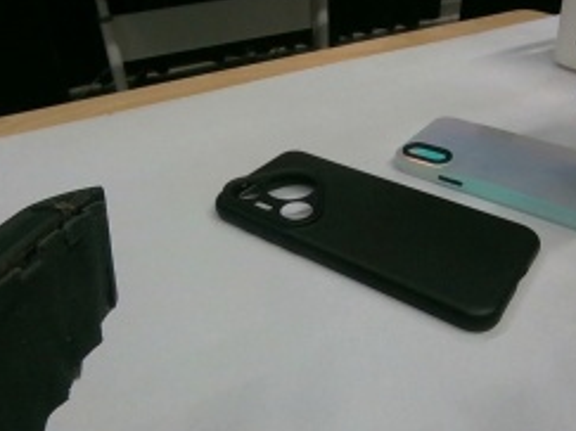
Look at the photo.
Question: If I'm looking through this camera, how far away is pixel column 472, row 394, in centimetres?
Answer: Close to 19.3 cm.

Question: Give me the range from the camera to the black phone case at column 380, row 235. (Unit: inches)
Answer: Its depth is about 10.2 in.

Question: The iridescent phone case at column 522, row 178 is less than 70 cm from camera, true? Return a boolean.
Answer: true

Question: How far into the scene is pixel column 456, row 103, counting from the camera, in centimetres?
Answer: It's 40.8 cm away.

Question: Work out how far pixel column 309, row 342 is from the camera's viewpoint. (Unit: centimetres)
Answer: Around 22.0 cm.

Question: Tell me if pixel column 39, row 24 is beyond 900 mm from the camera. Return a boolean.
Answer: true

